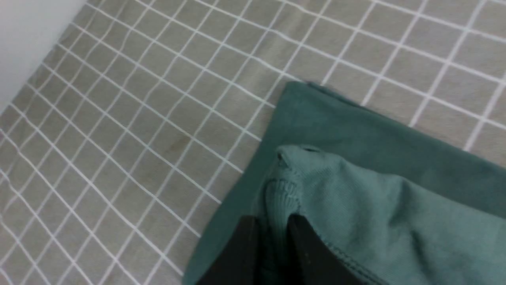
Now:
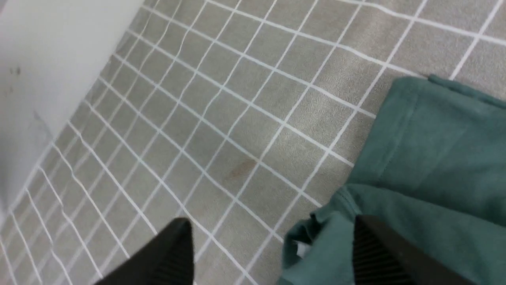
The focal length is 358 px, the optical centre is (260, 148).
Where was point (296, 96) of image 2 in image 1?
[221, 90]
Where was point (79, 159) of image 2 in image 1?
[25, 138]
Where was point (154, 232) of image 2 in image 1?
[103, 198]
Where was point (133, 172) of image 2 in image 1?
[81, 149]
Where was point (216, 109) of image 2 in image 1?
[155, 97]
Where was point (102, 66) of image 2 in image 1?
[45, 53]
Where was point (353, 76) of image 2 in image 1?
[262, 78]
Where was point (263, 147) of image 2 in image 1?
[196, 127]
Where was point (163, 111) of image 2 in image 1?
[108, 96]
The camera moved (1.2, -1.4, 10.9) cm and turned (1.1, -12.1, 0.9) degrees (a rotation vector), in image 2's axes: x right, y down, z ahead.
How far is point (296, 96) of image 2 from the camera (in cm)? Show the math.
Same point in image 1: (221, 90)
Lens distortion: small
With the camera's turn undone = (221, 90) rotated by (-1.1, 12.1, -0.9) degrees = (296, 97)
Parallax in y = 97 - 96 = 1 px, too small to triangulate
Estimated depth ≈ 30.5 cm
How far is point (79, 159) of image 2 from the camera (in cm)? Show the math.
Same point in image 1: (25, 138)
Lens distortion: small
With the camera's turn undone = (25, 138) rotated by (-1.1, 12.1, -0.9) degrees = (121, 148)
Parallax in x = 121 - 79 = 42 px
Pixels from centre = 121 - 260 = -139 px
Depth = (focal length · move right - pixels from centre · move ahead) / parallax = (358 · 1.2 - (-139) · 10.9) / 42 = (429.6 - (-1515.1)) / 42 = 1944.7 / 42 = 46.3 cm
